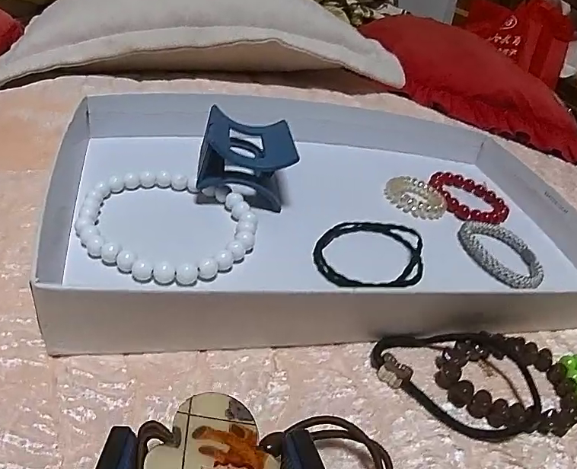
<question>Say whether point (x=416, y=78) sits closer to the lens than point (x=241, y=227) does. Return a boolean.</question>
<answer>false</answer>
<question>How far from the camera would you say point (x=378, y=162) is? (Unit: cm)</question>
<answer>approx. 35.2 centimetres</answer>
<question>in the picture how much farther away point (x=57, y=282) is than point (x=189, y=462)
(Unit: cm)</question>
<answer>approx. 6.1 centimetres</answer>
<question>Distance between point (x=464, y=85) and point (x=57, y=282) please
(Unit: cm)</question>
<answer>approx. 55.6 centimetres</answer>
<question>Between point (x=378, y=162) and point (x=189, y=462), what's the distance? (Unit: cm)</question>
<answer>approx. 28.5 centimetres</answer>
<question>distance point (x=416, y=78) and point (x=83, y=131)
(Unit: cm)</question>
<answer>approx. 44.2 centimetres</answer>
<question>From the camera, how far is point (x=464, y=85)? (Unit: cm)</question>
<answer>approx. 56.5 centimetres</answer>
